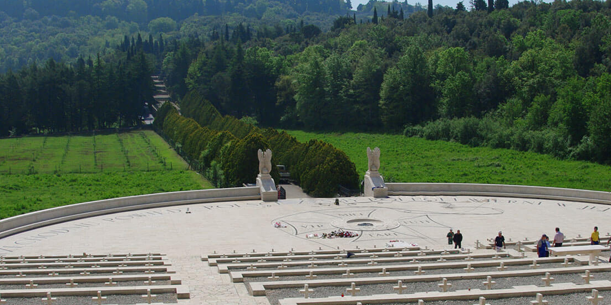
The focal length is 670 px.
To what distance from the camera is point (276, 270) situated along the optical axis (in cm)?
1895

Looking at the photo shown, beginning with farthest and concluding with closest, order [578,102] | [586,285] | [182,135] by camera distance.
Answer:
1. [182,135]
2. [578,102]
3. [586,285]

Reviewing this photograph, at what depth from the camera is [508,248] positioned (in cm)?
2626

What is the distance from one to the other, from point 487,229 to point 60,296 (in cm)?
2264

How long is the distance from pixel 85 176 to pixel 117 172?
11.2ft

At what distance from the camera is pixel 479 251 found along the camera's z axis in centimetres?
2470

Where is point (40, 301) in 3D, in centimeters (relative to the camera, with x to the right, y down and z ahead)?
(-608, 342, 1516)

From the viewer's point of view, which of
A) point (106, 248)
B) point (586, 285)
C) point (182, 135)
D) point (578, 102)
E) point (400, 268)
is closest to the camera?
point (586, 285)

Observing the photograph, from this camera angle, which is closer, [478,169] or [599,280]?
[599,280]

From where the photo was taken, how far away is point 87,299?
1525cm

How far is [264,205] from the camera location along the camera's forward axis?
1568 inches

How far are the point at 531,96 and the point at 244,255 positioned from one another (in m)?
60.1

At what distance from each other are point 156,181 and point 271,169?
12.6 meters

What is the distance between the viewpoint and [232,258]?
23372mm

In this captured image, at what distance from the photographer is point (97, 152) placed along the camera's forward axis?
254 ft

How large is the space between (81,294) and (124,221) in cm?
2019

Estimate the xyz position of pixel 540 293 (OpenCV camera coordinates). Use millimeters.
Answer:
(4791, 2880, 13713)

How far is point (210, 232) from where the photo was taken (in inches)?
1255

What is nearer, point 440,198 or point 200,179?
point 440,198

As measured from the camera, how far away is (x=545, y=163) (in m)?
57.5

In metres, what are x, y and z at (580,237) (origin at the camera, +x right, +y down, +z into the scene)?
(12.46, 3.84, 30.59)

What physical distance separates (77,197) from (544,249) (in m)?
30.5

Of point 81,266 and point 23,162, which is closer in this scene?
point 81,266
